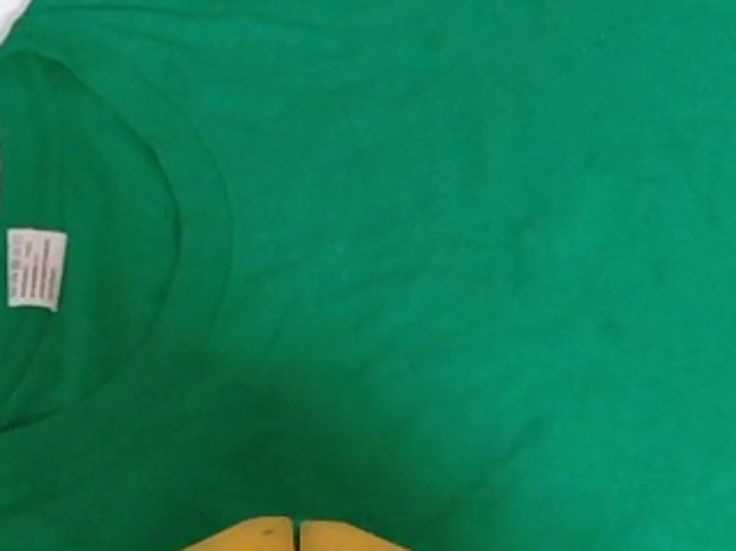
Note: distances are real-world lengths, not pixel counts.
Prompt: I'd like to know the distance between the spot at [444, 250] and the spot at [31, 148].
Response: 169 mm.

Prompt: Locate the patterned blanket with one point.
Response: Not found.

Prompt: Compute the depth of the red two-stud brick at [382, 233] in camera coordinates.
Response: Not found.

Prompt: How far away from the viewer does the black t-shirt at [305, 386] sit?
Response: No black t-shirt in this image.

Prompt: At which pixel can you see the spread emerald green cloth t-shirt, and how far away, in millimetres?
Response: [515, 187], 386 mm

